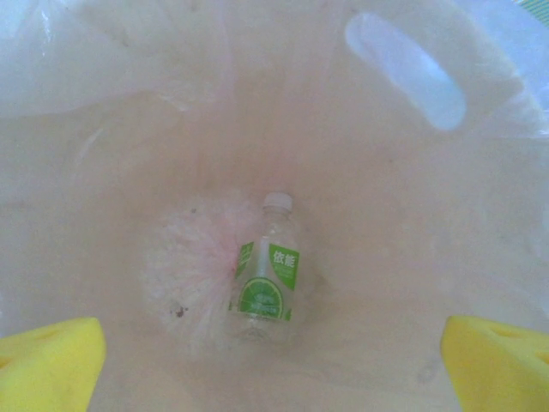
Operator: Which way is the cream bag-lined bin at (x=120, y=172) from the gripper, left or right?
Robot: From the hand's current position, the cream bag-lined bin at (x=120, y=172) is to the left.
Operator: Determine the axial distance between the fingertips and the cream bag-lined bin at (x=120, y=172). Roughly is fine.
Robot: Measured along the approach axis, the fingertips are short of the cream bag-lined bin at (x=120, y=172) by 8 in.
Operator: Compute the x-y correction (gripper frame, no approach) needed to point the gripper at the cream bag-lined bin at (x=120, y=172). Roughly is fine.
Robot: To line the gripper up with the cream bag-lined bin at (x=120, y=172) in its own frame, it should move 5 in to the left and 1 in down.
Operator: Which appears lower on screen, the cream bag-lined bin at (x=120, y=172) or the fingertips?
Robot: In the camera image, the fingertips appear lower than the cream bag-lined bin at (x=120, y=172).
